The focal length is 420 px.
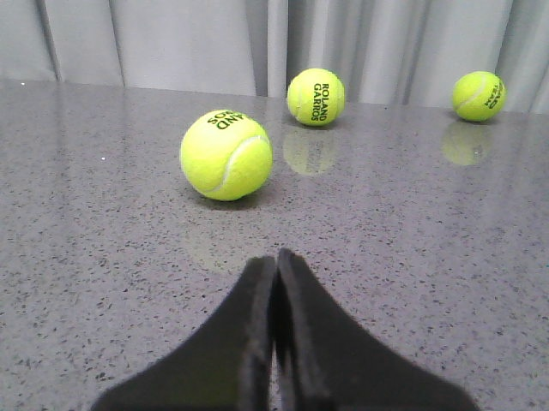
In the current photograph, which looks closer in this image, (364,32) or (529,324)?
(529,324)

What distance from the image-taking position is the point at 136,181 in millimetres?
346

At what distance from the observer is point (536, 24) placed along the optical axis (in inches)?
23.36

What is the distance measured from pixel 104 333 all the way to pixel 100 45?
0.521m

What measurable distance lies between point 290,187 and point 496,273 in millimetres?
164

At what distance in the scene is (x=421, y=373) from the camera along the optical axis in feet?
0.212

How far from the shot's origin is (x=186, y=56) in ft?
2.022

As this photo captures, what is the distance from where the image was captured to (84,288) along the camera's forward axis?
8.95 inches

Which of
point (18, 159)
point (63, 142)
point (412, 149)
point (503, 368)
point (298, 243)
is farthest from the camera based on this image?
point (412, 149)

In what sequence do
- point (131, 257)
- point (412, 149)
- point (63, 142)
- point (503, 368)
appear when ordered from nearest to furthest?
1. point (503, 368)
2. point (131, 257)
3. point (63, 142)
4. point (412, 149)

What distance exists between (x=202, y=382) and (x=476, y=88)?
0.568 meters

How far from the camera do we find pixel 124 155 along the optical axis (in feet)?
1.299

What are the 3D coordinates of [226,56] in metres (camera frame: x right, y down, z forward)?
(-0.072, -0.191, 0.615)

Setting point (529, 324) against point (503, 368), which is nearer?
point (503, 368)

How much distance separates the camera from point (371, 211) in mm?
326

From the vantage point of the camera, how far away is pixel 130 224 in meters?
0.287

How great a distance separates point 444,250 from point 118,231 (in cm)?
21.6

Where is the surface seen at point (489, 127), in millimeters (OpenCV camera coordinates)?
(281, -78, 556)

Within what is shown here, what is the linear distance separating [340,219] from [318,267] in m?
0.064

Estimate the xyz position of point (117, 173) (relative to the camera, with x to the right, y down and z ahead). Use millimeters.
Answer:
(-135, -11, 360)

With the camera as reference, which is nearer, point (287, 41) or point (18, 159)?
point (18, 159)

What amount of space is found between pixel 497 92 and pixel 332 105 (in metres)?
0.225

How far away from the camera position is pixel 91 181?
1.122ft
